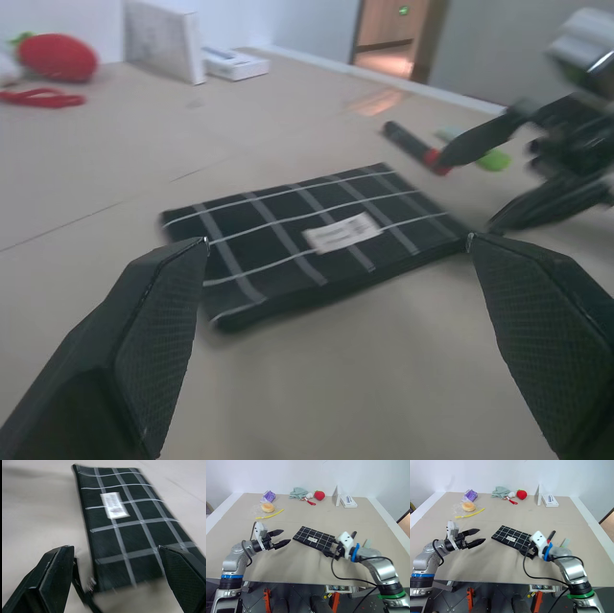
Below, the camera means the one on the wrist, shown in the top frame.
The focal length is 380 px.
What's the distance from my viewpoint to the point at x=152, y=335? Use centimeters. 6.7 cm
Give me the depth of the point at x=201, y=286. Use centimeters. 9.6 cm
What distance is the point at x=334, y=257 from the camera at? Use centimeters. 24.3 cm
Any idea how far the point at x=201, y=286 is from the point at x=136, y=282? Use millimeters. 28 mm
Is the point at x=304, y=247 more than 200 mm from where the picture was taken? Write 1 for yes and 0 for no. 1
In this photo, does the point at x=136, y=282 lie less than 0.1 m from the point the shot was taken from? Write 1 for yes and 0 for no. 1
